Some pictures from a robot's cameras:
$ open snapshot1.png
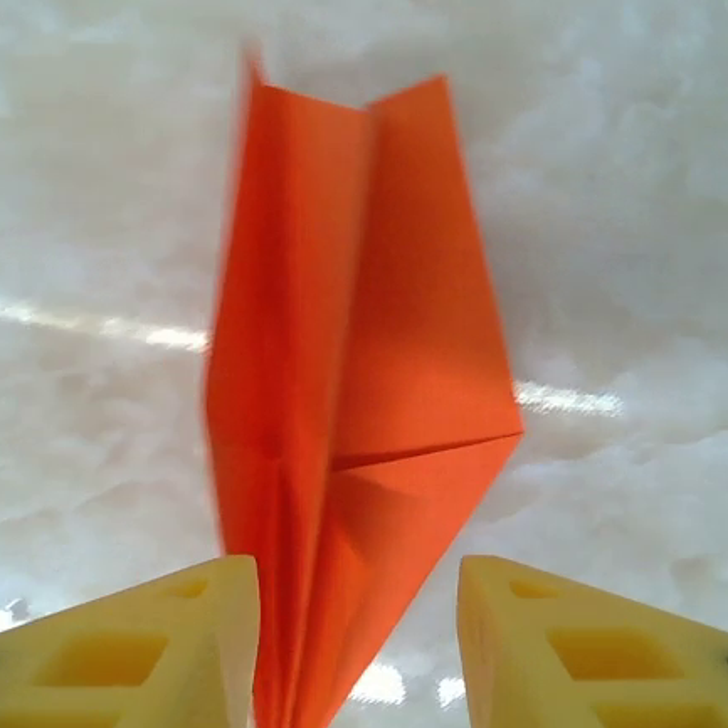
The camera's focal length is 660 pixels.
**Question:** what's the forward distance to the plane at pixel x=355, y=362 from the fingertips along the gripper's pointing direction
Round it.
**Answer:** I'd say 10 centimetres.

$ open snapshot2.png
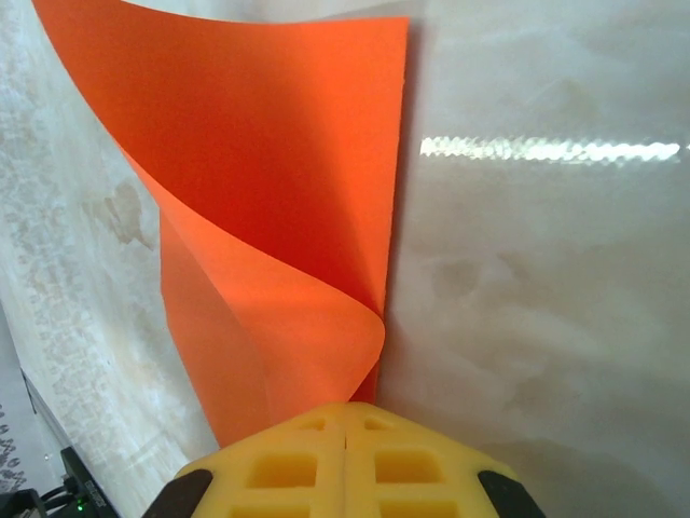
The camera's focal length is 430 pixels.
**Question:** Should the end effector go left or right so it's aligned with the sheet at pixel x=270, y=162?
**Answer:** Looks like left.

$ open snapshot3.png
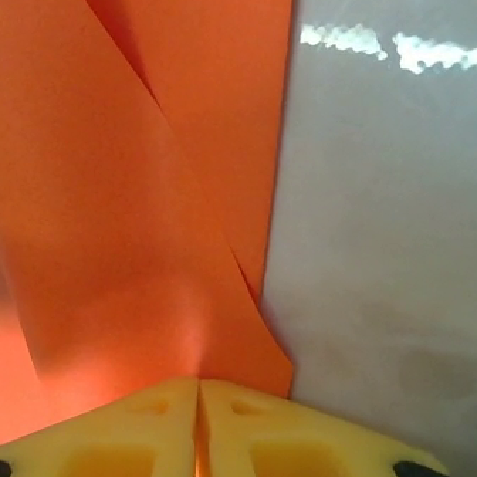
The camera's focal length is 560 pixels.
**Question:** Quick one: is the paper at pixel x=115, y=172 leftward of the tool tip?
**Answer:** Yes

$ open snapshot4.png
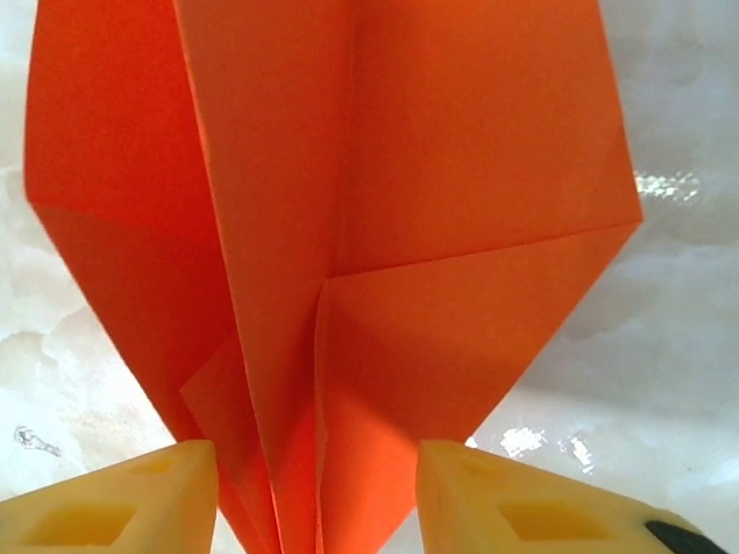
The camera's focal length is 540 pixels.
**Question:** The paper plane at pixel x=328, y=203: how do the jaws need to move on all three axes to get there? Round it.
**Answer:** Shift 0 centimetres right, 4 centimetres up and 3 centimetres forward.

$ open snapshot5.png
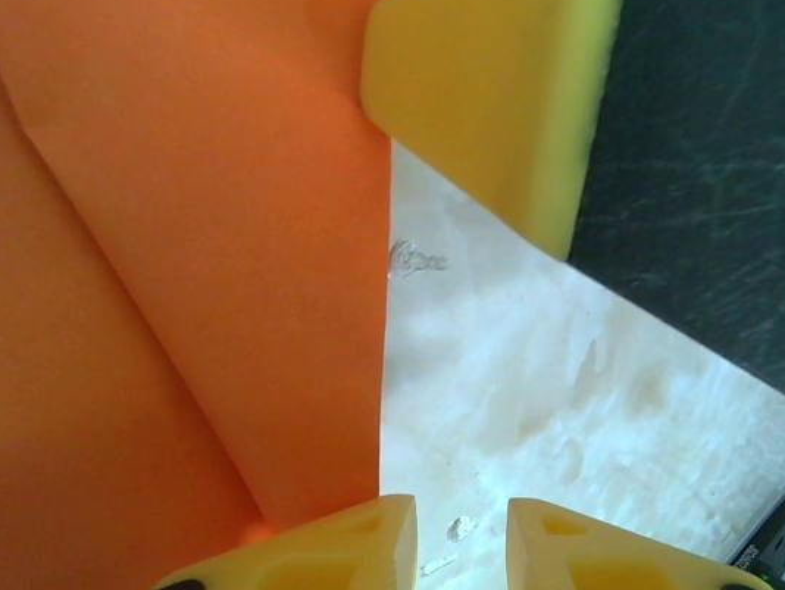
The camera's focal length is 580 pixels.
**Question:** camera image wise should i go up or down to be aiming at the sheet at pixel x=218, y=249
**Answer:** In the picture, up.

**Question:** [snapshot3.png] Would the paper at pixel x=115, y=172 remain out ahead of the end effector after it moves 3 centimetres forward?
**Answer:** No

